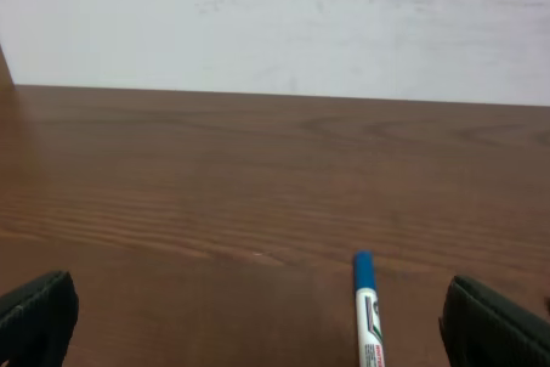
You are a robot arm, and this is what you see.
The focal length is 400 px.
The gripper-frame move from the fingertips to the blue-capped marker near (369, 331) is 7 centimeters right, 14 centimeters down and 10 centimeters forward.
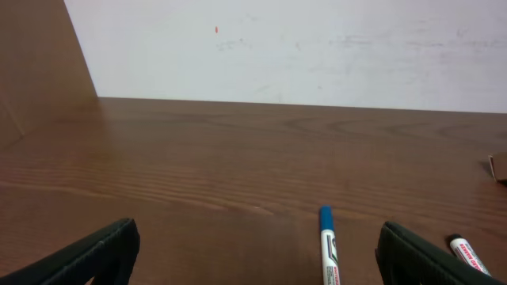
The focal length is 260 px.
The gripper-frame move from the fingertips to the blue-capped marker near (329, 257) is 7 centimeters right, 14 centimeters down and 10 centimeters forward.
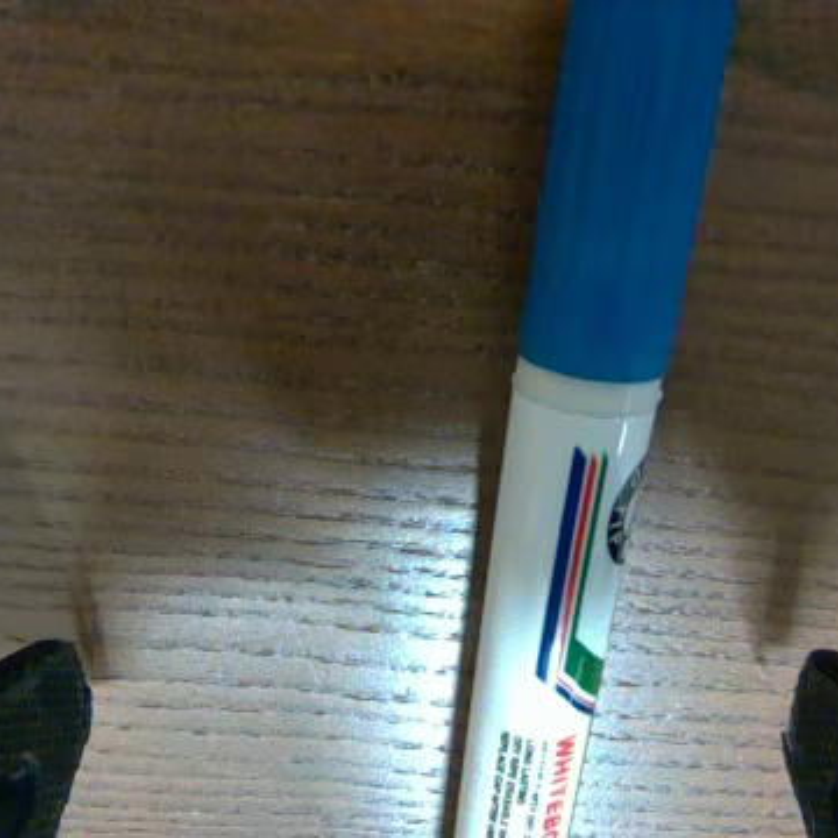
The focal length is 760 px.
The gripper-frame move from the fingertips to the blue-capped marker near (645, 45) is 2 centimeters right, 7 centimeters up and 0 centimeters back.
